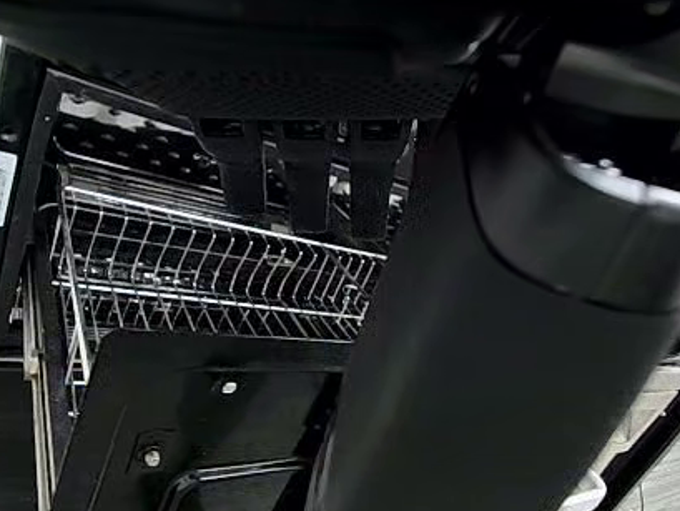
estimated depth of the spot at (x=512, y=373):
6.5 cm
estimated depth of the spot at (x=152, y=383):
19.3 cm
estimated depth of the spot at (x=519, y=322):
6.1 cm
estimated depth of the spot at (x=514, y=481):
7.5 cm
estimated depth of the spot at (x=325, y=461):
9.0 cm
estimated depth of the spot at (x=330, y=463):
8.7 cm
